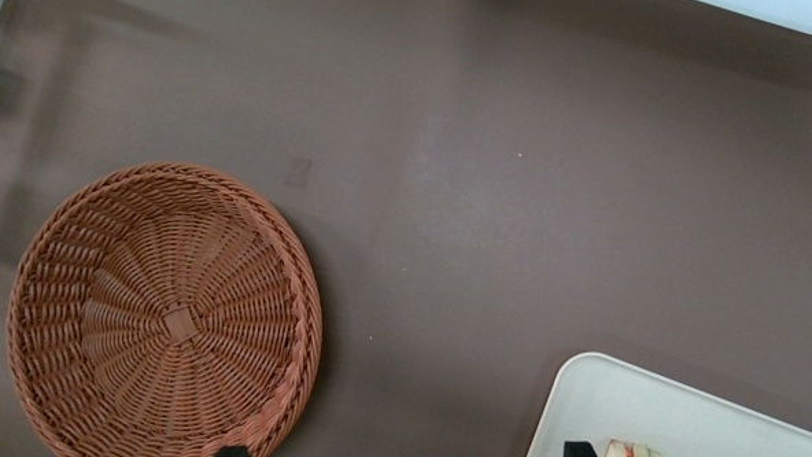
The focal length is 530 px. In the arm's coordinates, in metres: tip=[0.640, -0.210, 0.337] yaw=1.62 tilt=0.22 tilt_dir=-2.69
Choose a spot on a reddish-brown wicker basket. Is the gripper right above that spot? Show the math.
Reddish-brown wicker basket: at (166, 302)
Where the gripper would land: (460, 324)
Error right in the image ≈ -0.283 m
Error up in the image ≈ 0.024 m
Image right, in the arm's axes = (cos(yaw), sin(yaw)) = (cos(1.62), sin(1.62)) = (-0.049, 0.999)
Image up, in the arm's axes = (-sin(yaw), cos(yaw)) = (-0.999, -0.049)
Move = error right × image right + error up × image up = -0.283 × (-0.049, 0.999) + 0.024 × (-0.999, -0.049) = (-0.010, -0.284) m
Goal = tip + move = (0.640, -0.210) + (-0.010, -0.284) = (0.630, -0.494) m
Length of the move = √((-0.010)² + (-0.284)²) = 0.284 m
Lined up (within 0.02 m)? 0.284 ≥ 0.02, so no
